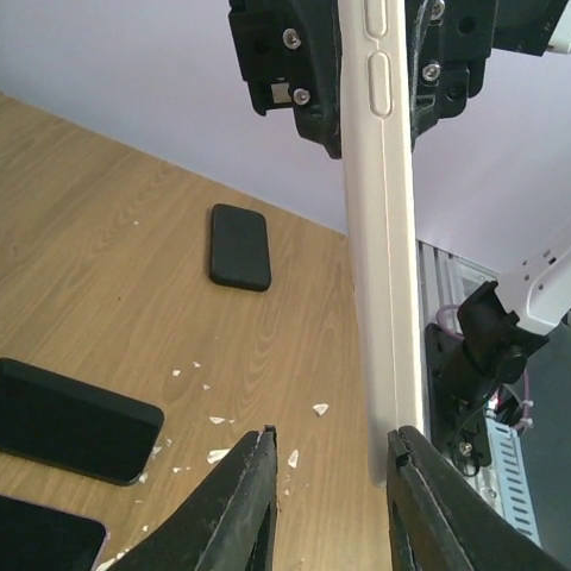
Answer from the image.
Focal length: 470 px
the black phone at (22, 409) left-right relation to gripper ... left
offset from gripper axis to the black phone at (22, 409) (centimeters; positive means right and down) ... (-23.9, 16.7)
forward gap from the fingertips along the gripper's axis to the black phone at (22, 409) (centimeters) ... 21.4
